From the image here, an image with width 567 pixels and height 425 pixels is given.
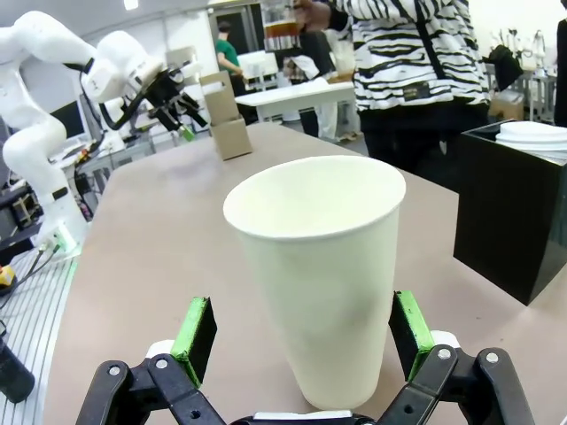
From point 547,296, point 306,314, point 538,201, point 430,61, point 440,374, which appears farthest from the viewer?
point 430,61

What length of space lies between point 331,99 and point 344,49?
1813 millimetres

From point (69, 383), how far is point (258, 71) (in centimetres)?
550.3

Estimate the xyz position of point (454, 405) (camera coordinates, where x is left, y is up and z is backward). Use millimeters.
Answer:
(-120, -132, -178)

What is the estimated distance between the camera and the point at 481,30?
419.6 cm

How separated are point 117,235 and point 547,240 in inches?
24.84

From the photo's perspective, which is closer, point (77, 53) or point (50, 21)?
point (50, 21)

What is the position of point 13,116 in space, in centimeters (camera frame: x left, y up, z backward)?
(76.1, 29.0, -64.1)

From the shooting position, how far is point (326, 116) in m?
3.447

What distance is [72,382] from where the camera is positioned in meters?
0.252

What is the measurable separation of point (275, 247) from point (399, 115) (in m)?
0.608

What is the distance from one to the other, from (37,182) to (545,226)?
1054 mm

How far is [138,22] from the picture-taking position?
5210mm

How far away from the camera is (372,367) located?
0.177 meters

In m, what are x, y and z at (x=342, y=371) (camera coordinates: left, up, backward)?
(-0.033, -0.085, -0.165)

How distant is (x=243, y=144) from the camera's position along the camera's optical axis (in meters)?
0.820

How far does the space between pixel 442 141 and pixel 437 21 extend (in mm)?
255

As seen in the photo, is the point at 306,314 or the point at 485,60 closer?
the point at 306,314

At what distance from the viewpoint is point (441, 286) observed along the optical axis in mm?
291

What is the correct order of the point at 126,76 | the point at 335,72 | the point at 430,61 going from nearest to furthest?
1. the point at 430,61
2. the point at 126,76
3. the point at 335,72

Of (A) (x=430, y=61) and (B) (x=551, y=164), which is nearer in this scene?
(B) (x=551, y=164)

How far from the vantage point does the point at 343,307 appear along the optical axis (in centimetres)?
13.3

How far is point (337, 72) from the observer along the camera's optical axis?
336.9 cm
